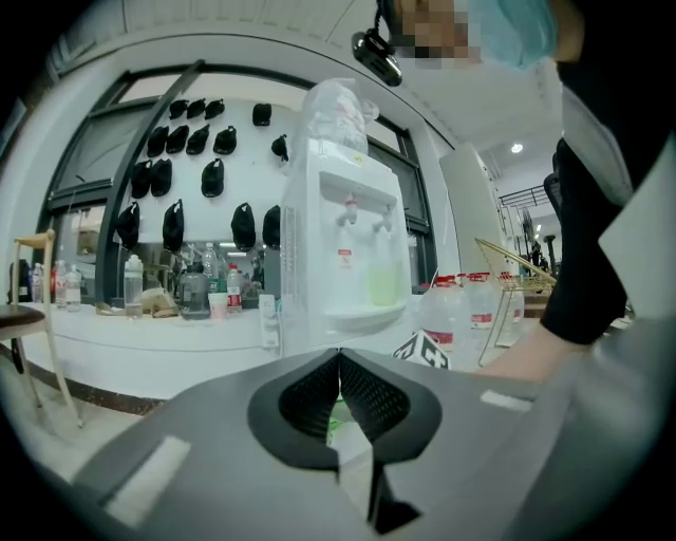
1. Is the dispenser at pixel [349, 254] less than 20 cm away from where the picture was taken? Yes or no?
no
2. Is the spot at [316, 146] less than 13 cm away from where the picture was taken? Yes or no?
no
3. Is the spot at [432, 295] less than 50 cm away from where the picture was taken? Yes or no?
no
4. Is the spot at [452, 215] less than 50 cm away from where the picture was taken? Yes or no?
no
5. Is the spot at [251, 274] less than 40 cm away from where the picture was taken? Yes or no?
no
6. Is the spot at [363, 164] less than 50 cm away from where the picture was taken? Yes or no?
yes
